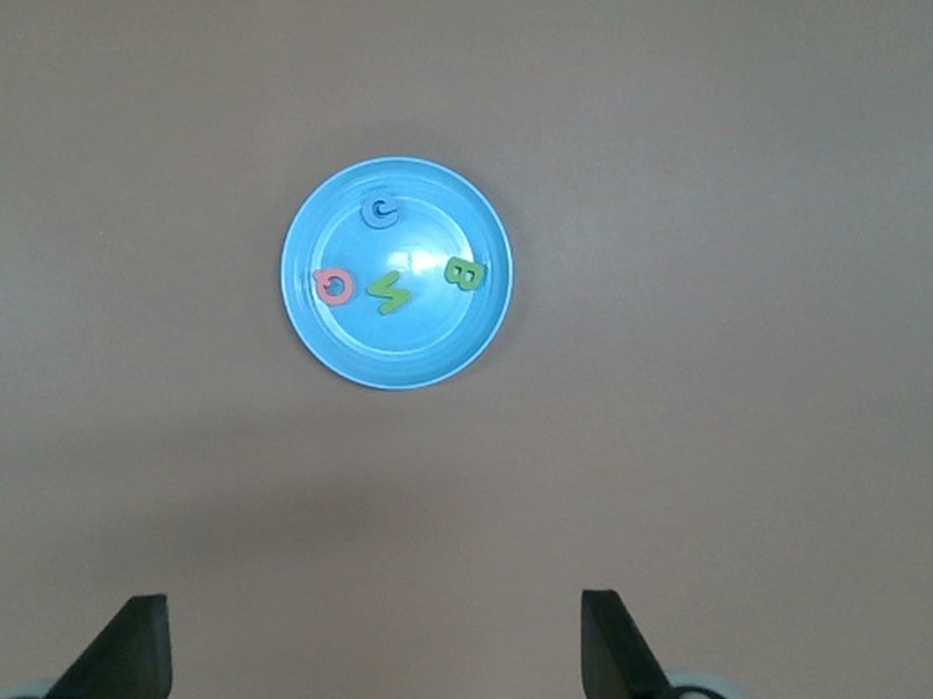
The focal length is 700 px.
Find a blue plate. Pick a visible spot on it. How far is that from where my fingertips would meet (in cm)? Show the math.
Where the fingertips would meet: pixel (375, 604), depth ~ 16.4 cm
Blue plate: pixel (399, 260), depth ~ 61.8 cm
Ahead = object depth - fingertip depth = 61.8 - 16.4 = 45.4 cm
Right of the fingertips ~ -0.8 cm
Down from the fingertips ~ -13.8 cm
Distance = sqrt(ahead**2 + right**2 + down**2) = sqrt(45.4**2 + (-0.8)**2 + (-13.8)**2) = 47.5 cm
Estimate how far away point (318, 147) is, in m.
0.620
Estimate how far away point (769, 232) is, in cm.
62.2
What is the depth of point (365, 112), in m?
0.619
